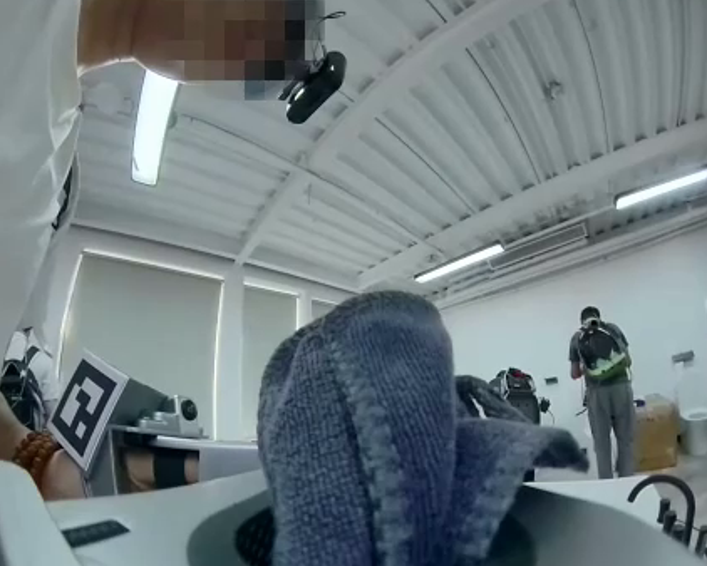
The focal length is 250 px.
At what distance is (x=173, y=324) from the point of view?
259.5 centimetres

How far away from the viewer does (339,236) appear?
314.1cm

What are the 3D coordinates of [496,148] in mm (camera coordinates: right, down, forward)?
(1215, -1219, 1933)

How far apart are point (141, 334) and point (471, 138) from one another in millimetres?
3749

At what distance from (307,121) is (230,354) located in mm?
2559

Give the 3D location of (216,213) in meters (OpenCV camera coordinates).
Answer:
(-1.458, -0.771, 2.573)

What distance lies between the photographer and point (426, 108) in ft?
5.49

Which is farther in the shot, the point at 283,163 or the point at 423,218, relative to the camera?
the point at 423,218

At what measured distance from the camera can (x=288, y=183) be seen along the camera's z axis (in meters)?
2.17

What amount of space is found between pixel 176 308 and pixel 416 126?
3.06 meters

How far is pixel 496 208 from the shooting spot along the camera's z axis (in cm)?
251.7

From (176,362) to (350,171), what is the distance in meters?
2.73

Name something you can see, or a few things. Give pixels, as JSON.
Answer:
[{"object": "faucet", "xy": [670, 504]}]

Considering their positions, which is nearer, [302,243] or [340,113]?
[340,113]

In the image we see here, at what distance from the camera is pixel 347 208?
2676 millimetres

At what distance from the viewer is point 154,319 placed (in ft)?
8.13

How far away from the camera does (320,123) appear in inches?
70.60

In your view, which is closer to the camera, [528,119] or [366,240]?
[528,119]
